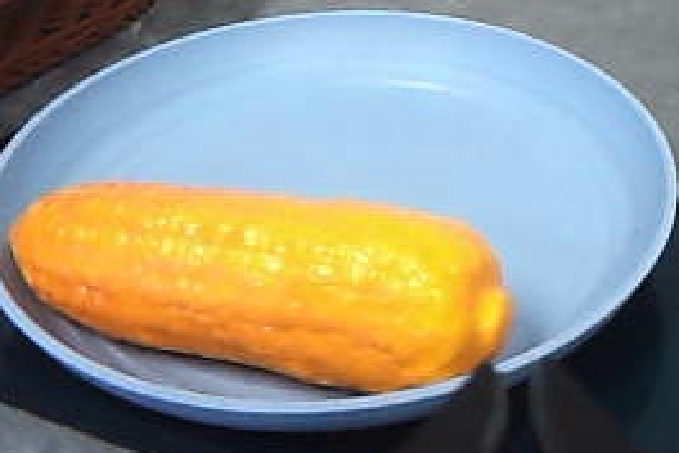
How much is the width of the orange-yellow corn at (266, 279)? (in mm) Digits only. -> 44
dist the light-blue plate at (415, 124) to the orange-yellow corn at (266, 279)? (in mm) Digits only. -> 136
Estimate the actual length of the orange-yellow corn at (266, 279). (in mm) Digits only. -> 129
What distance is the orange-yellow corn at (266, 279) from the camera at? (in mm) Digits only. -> 277
